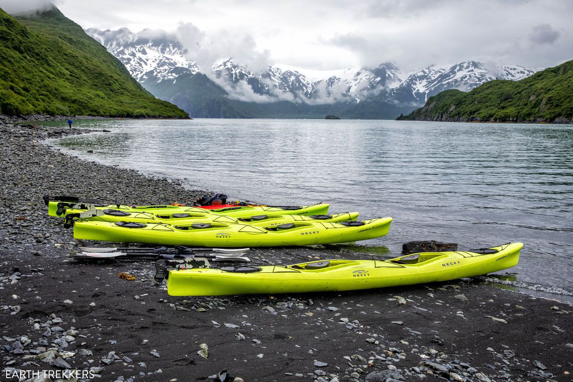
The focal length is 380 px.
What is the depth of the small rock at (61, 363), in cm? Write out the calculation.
Endpoints: (52, 361), (71, 367)
True span: about 25.0 cm
Span in the image = sqrt((71 - 52)^2 + (367 - 361)^2) = 20 px
Depth = focal length * true span / span in the image = 380 * 25.0 / 20 = 475.0 cm
